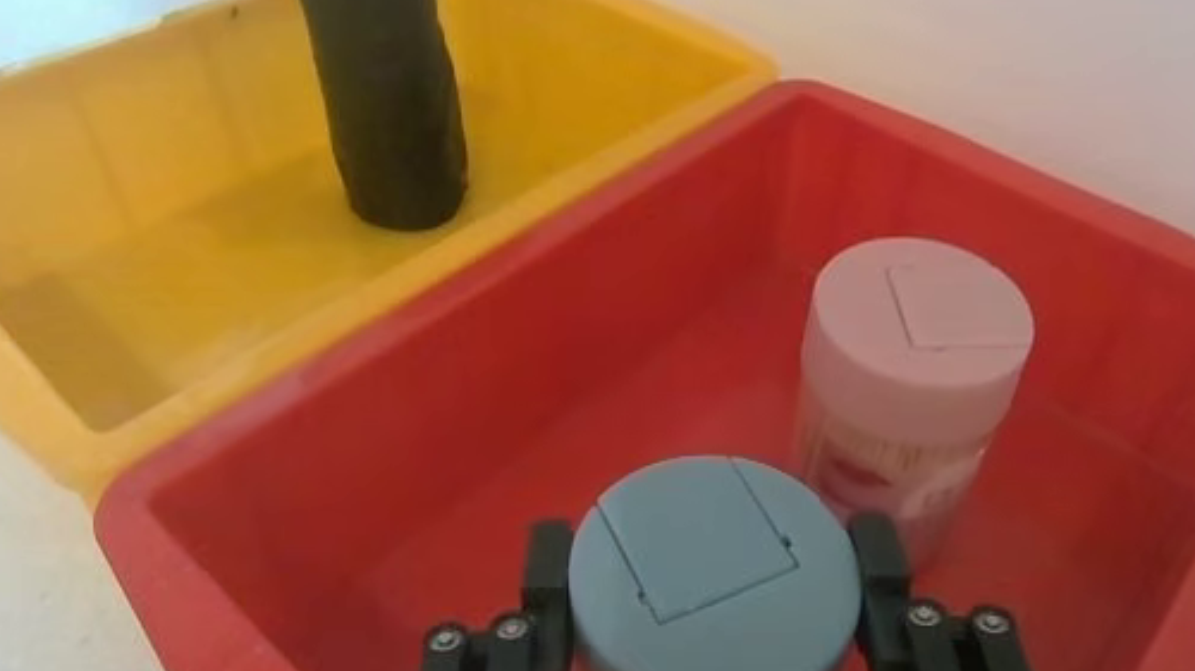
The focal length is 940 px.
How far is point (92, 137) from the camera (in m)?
0.32
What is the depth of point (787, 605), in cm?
15.5
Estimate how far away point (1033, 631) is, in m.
0.24
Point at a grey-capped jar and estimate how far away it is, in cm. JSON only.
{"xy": [713, 586], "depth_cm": 15.7}
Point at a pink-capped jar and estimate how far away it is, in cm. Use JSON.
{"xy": [911, 388], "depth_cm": 19.2}
